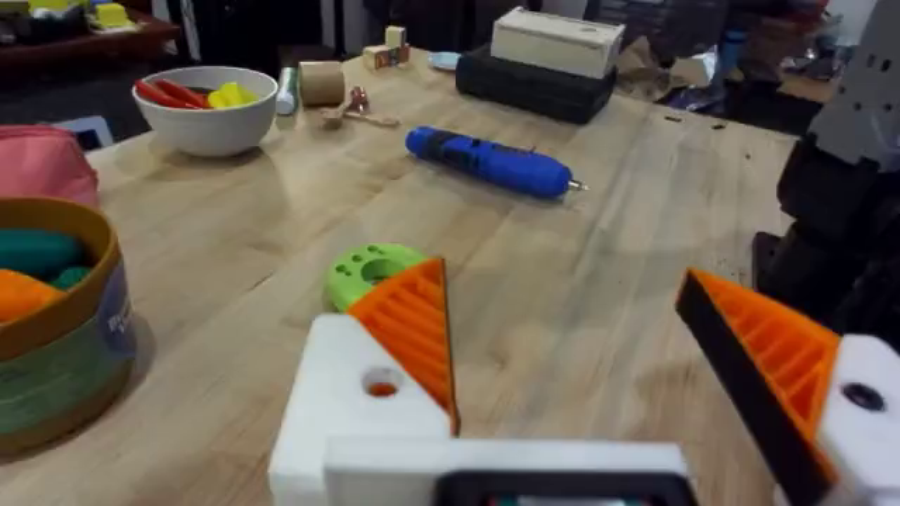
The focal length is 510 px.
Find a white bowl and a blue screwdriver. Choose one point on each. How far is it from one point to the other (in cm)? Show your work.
White bowl: pixel (211, 117), depth ≈ 53.6 cm
Blue screwdriver: pixel (492, 159), depth ≈ 58.1 cm
Gap in the image plane ≈ 30.1 cm
Depth gap = 58.1 - 53.6 = 4.5 cm
Distance = sqrt(gap in the image plane^2 + depth gap^2) = sqrt(30.1^2 + 4.5^2) = 30.4 cm
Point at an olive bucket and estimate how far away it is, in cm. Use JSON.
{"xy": [49, 345], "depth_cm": 26.1}
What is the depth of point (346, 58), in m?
2.91
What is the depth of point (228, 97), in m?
0.60
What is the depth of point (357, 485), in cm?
10.6
